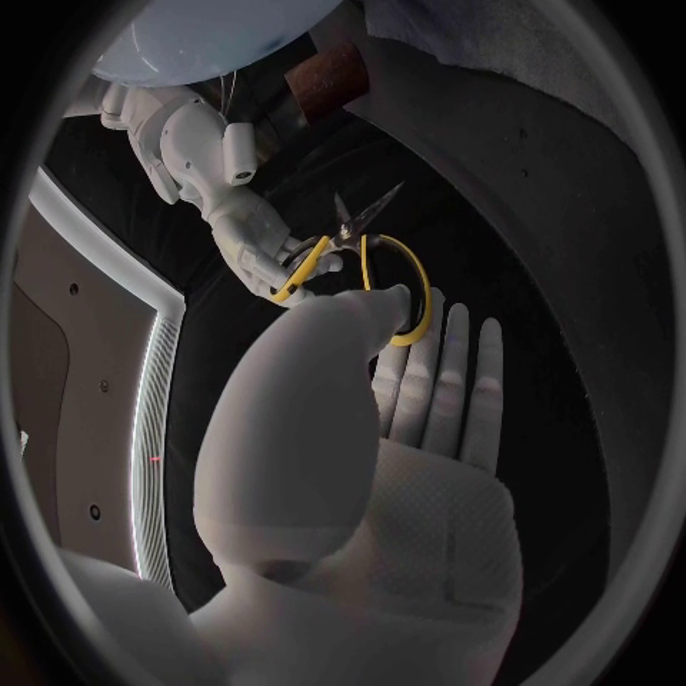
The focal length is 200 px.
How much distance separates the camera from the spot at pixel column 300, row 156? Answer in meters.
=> 0.945 metres
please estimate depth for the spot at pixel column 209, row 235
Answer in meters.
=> 1.039 metres
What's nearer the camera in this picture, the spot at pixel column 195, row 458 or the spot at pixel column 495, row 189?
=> the spot at pixel column 495, row 189
